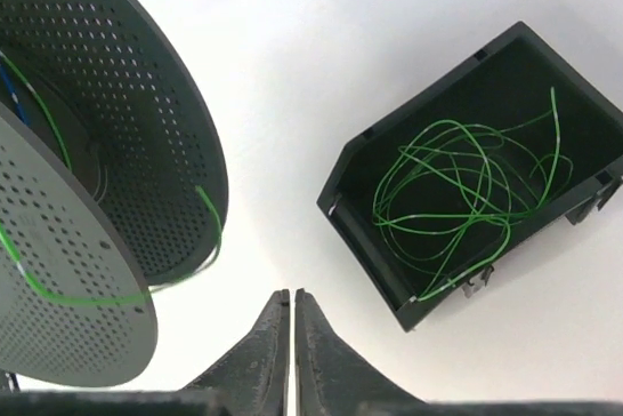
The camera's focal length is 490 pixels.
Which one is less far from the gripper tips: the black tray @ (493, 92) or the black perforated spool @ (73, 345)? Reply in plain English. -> My pick is the black perforated spool.
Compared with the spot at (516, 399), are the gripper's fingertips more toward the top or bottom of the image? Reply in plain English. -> The gripper's fingertips are nearer the top of the image than the spot at (516, 399).
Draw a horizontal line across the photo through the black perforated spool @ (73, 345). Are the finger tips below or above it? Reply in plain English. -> The finger tips appear above the black perforated spool @ (73, 345) in the photo.
